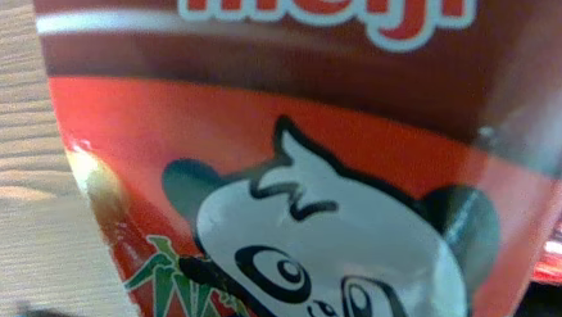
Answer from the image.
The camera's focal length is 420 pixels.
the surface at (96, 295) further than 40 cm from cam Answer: no
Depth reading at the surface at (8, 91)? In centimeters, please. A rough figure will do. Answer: 31
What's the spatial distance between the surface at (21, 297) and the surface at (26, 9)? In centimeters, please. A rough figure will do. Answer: 22
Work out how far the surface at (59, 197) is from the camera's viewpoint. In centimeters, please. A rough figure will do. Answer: 31
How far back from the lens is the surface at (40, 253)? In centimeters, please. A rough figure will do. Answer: 32
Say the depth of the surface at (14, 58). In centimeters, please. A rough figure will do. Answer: 31
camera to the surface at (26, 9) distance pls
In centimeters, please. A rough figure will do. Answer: 30
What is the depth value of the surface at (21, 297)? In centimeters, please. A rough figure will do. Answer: 32
